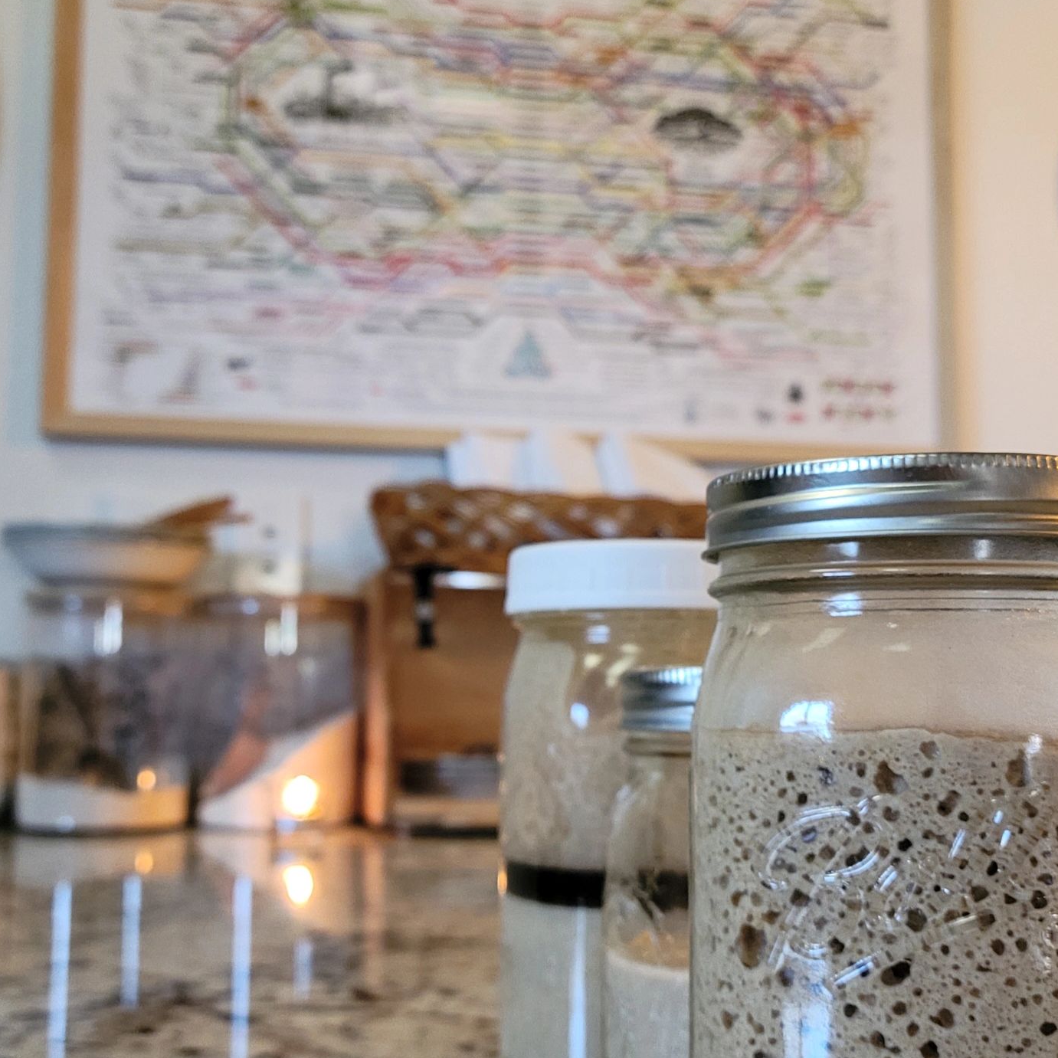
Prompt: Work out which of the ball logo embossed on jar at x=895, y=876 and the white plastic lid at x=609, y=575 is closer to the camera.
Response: ball logo embossed on jar

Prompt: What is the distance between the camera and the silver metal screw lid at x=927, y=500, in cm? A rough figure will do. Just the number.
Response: 41

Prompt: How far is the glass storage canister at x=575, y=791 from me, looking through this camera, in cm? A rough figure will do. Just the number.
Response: 56

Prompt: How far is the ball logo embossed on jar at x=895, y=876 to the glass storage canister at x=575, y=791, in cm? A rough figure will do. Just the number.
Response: 17

